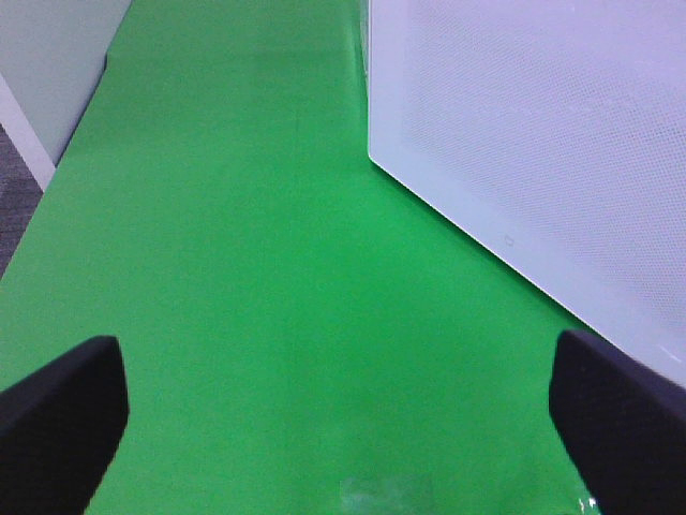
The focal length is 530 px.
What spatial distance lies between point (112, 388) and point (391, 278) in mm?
355

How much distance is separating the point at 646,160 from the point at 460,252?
20.1 cm

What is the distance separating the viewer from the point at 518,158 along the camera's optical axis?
1.202 ft

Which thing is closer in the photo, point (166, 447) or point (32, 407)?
point (32, 407)

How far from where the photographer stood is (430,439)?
1.193 ft

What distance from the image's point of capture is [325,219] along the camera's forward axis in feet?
1.66

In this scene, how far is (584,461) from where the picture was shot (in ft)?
0.36

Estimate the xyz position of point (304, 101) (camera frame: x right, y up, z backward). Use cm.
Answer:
(-4.3, 15.9, -63.6)

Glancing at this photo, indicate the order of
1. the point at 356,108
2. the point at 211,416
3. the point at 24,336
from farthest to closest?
the point at 356,108, the point at 24,336, the point at 211,416

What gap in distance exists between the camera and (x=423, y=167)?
465 millimetres

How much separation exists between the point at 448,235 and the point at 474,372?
13.6 cm

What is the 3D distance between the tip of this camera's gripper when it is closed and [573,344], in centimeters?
5.0

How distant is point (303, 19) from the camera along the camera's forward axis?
770 millimetres

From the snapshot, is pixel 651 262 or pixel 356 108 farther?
pixel 356 108

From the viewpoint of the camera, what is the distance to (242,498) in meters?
0.34

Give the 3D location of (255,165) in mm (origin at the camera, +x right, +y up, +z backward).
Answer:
(-91, 73, -563)

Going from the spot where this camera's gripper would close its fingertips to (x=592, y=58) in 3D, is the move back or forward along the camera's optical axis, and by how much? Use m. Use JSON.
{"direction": "forward", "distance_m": 0.165}

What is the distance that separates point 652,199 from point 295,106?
0.42 meters

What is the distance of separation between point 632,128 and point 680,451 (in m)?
0.25

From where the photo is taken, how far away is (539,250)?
39.5 centimetres

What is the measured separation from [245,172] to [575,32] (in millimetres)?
354

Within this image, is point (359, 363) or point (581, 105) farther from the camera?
point (359, 363)

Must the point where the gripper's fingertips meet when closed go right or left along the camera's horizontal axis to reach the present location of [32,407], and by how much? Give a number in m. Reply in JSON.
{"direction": "left", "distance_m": 0.050}

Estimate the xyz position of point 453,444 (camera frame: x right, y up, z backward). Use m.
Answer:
(0.076, -0.142, -0.361)

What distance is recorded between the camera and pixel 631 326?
14.02 inches

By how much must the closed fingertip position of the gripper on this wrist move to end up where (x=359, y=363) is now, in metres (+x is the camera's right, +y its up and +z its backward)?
(0.014, -0.067, -0.283)

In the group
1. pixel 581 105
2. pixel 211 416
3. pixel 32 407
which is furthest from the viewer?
pixel 211 416
